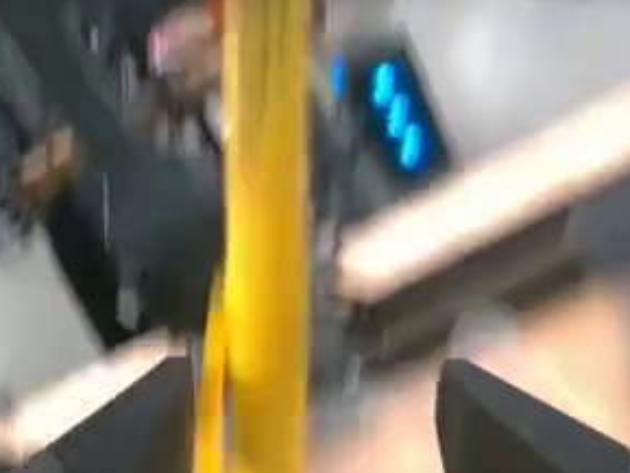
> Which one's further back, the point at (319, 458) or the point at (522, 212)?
point at (522, 212)
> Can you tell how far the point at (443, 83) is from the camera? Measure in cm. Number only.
336.1
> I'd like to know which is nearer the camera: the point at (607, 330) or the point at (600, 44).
point at (607, 330)
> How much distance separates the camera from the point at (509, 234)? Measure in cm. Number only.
49.6
